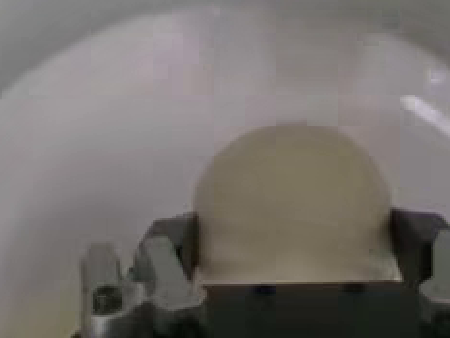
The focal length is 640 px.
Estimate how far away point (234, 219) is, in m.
0.229
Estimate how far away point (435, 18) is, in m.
0.356
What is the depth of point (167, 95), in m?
0.327
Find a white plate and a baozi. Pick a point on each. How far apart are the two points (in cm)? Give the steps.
White plate: pixel (47, 190), depth ≈ 31.9 cm
Baozi: pixel (294, 199), depth ≈ 23.1 cm
Offset across the image ≈ 12.2 cm
Depth offset = 31.9 - 23.1 = 8.8 cm
Total distance = √(offset across the image² + depth offset²) = √(12.2² + 8.8²) = 15.0 cm
